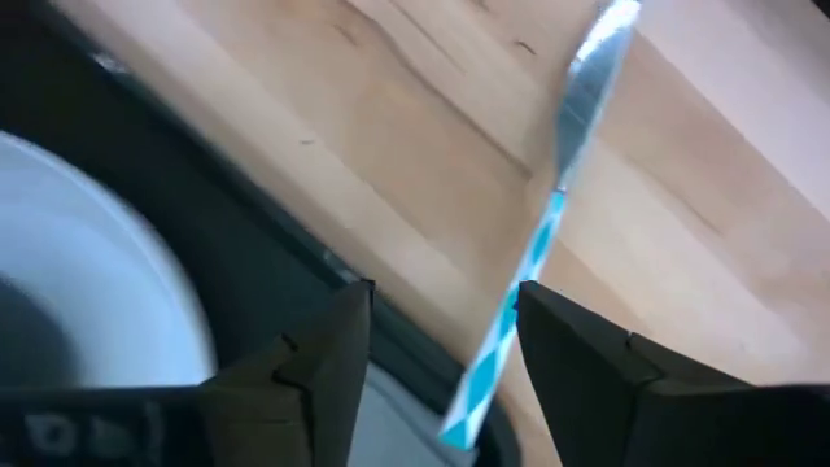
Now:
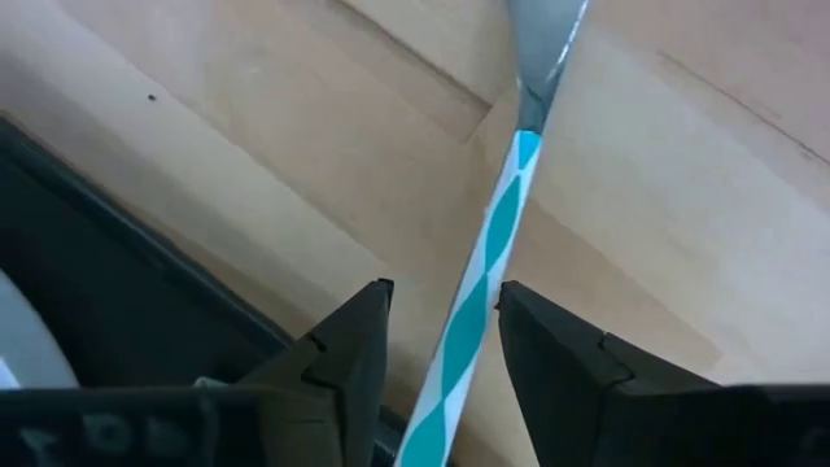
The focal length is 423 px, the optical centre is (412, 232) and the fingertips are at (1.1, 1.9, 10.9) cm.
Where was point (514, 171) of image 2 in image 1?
[553, 215]
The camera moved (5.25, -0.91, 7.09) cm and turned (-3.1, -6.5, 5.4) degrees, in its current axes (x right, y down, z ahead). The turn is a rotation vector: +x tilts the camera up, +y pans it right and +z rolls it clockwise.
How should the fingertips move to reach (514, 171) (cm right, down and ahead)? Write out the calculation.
Same point in image 1: (553, 215)
Lens distortion: small
Without the rotation = (553, 215) rotated by (3.1, 6.5, -5.4) degrees = (606, 174)
Disparity in x = 606 - 514 = 92 px
Pixels from centre = 606 - 412 = 194 px
Depth = (focal length * move right - pixels from centre * move ahead) / disparity = (423 * 5.25 - 194 * 7.09) / 92 = (2220.75 - 1375.46) / 92 = 845.29 / 92 = 9.2 cm
Right of the camera = (x - centre x) * depth / focal length = (514 - 412) * 9.2 / 423 = 2.2 cm
Down from the camera = (y - centre y) * depth / focal length = (171 - 232) * 9.2 / 423 = -1.3 cm
Offset = (right, down, depth) - fingertips = (2.2, -1.3, 9.2) - (1.1, 1.9, 10.9) = (1.1, -3.2, -1.7) cm
Between the fingers? no
